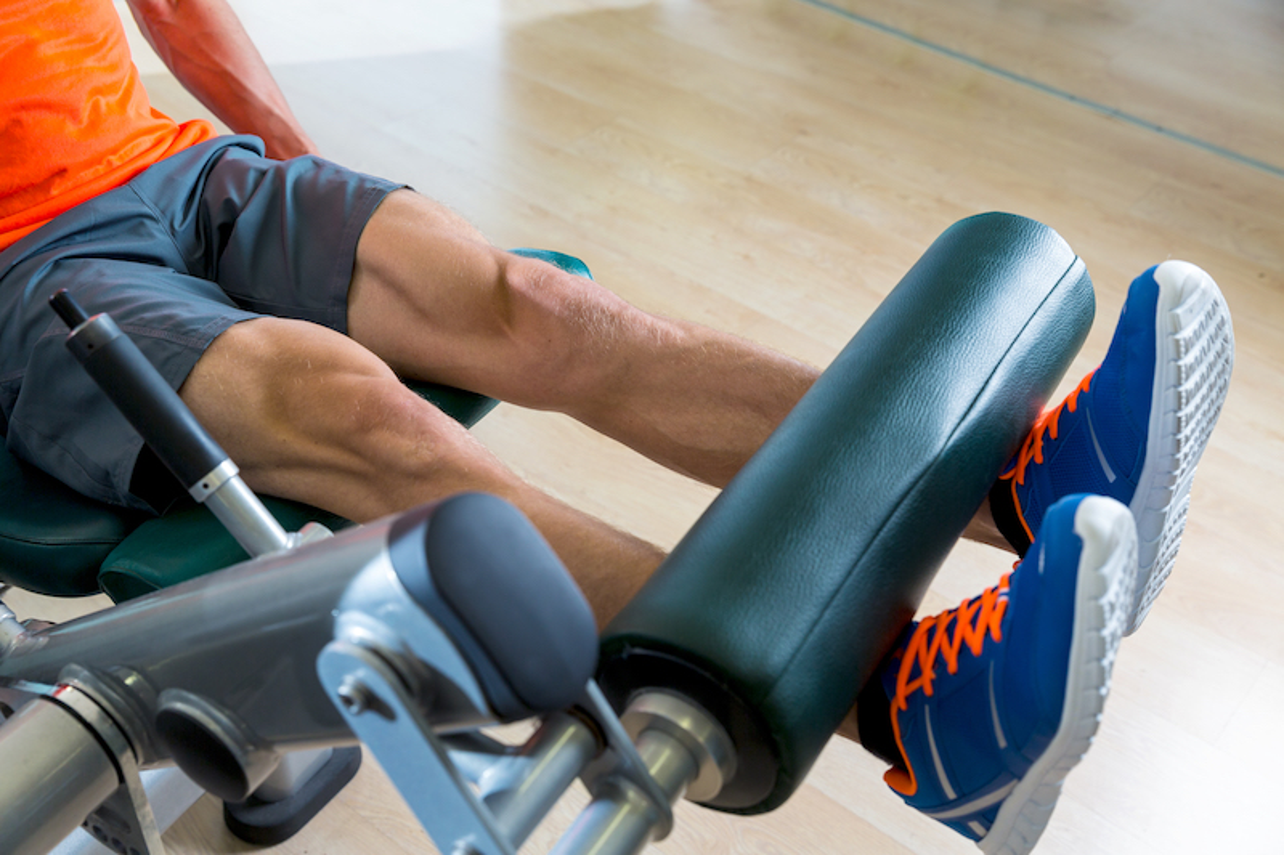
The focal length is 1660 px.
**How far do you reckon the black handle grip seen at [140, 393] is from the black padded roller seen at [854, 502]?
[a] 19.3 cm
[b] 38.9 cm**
b

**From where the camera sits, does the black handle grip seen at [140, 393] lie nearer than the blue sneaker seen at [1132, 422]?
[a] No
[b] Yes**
b

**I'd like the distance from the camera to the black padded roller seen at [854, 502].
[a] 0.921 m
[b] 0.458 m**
a

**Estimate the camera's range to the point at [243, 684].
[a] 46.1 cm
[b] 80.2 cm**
b

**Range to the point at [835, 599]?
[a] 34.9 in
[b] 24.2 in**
a

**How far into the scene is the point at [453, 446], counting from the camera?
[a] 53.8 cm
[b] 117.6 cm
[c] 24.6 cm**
b

